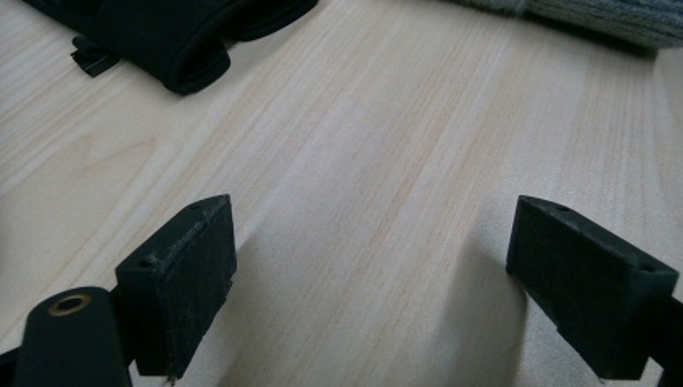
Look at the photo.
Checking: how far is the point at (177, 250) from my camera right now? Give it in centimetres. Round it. roughly 7 cm
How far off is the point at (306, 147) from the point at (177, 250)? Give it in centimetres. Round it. roughly 7 cm
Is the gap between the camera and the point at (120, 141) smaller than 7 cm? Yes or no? no
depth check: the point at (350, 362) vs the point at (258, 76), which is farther the point at (258, 76)
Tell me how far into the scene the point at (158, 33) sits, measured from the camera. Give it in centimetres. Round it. roughly 13 cm
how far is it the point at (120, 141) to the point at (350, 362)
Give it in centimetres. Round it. roughly 11 cm
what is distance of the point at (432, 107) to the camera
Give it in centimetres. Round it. roughly 14 cm
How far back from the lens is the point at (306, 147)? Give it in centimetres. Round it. roughly 13 cm
